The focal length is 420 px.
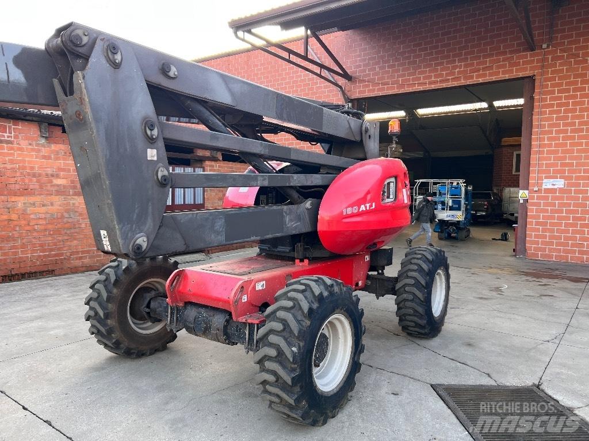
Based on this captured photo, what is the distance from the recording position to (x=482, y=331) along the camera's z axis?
4973mm

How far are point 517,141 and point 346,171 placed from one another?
2274 centimetres

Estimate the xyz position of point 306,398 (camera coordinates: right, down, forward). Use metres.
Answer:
(0.08, 1.17, 2.72)

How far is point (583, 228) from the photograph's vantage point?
365 inches

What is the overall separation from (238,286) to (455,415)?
1850 millimetres

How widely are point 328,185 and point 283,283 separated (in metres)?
1.10

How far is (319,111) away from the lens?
3.74m

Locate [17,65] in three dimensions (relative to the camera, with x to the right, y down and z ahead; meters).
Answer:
(-1.46, -0.82, 2.20)

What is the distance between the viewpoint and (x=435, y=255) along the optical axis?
4.73 meters

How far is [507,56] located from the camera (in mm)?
9766

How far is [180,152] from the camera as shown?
11.9 ft

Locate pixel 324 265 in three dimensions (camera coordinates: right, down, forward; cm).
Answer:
(28, 43, 399)

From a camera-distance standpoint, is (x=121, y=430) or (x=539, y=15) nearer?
(x=121, y=430)

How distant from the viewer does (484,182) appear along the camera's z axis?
92.7 ft

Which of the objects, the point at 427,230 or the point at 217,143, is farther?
the point at 427,230

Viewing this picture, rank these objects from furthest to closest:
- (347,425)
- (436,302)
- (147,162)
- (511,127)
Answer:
(511,127) → (436,302) → (347,425) → (147,162)

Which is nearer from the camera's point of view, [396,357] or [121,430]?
[121,430]

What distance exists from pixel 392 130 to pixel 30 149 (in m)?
6.49

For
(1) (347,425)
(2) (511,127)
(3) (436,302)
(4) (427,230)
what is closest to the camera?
(1) (347,425)

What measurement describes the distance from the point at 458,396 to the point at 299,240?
6.18 feet

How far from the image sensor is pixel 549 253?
9.69 metres

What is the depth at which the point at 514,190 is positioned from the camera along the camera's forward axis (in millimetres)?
21953

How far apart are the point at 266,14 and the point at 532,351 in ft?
25.9
